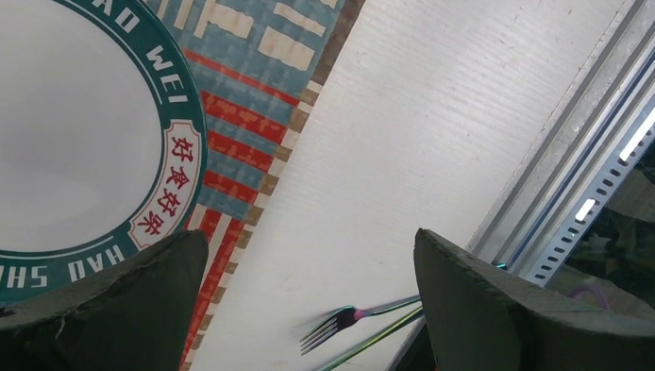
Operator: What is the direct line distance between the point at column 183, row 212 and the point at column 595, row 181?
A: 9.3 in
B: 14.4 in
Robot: B: 14.4 in
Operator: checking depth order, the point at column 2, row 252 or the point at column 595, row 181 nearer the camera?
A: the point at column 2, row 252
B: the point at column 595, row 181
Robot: A: the point at column 2, row 252
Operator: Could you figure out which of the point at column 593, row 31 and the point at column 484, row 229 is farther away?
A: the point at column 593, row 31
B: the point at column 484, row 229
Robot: B: the point at column 484, row 229
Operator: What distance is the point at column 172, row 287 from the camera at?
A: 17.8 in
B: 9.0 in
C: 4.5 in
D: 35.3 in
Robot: C: 4.5 in
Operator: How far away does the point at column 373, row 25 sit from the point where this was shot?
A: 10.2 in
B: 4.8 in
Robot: A: 10.2 in
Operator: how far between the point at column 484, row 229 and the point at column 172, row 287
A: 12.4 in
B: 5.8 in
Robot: A: 12.4 in
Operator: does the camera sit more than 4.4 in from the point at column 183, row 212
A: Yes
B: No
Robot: A: Yes
